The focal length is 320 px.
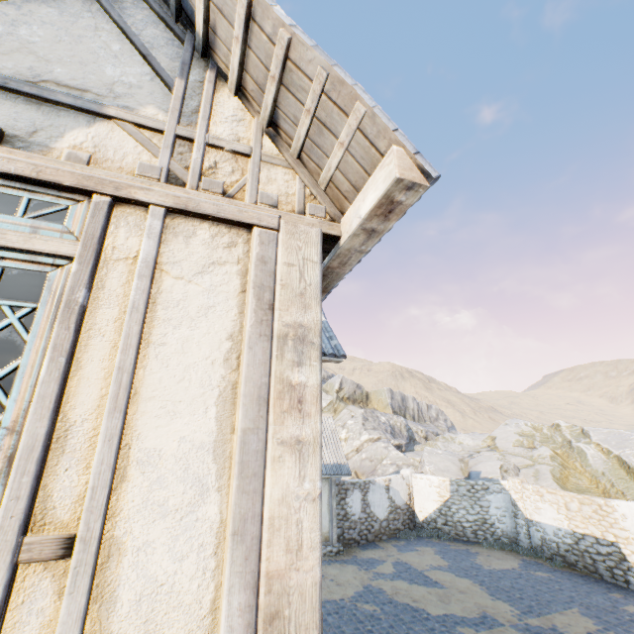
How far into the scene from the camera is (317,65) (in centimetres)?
212

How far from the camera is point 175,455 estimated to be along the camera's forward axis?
1.68 m

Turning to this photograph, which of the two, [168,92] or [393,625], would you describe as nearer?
[168,92]

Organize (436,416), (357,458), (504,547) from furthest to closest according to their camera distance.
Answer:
(436,416) > (357,458) > (504,547)

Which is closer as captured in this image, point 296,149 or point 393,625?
point 296,149

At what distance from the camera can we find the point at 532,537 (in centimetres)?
1540

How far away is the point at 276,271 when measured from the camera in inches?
87.6

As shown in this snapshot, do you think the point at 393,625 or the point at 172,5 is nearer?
the point at 172,5

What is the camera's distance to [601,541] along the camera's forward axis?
12.9m

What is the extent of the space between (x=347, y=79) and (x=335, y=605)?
555 inches

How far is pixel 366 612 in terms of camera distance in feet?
33.5

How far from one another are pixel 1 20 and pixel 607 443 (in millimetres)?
27210

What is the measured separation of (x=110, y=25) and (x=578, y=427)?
3061cm

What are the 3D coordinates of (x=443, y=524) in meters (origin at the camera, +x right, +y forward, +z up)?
(7.13, 17.89, -11.71)

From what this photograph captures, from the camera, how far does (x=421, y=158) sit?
6.56ft

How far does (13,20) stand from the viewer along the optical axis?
89.5 inches

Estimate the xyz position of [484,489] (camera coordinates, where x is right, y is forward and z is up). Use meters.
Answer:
(9.17, 17.31, -9.44)

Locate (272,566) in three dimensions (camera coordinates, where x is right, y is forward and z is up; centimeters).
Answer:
(-23, 167, -131)

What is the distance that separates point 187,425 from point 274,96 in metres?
2.45

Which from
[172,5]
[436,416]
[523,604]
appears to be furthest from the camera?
[436,416]

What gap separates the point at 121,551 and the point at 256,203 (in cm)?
223

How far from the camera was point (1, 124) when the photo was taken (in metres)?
2.02

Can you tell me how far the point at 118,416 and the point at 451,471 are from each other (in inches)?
920
